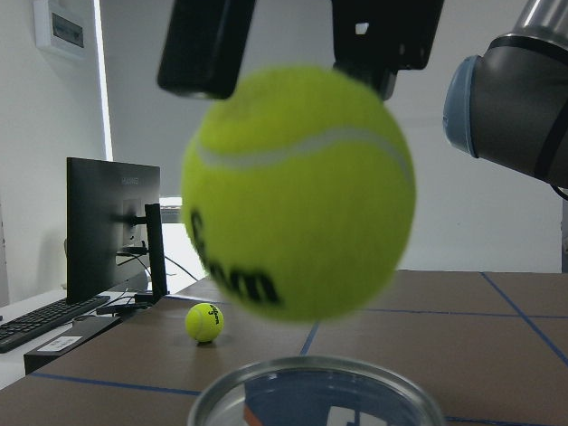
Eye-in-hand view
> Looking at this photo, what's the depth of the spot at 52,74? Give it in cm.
232 centimeters
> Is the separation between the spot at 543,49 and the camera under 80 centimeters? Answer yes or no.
Yes
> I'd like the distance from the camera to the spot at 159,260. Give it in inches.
45 inches
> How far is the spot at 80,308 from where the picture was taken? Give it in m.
1.26 meters
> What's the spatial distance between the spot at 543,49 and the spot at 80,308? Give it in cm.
131 centimeters
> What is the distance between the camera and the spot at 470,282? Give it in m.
1.10 meters
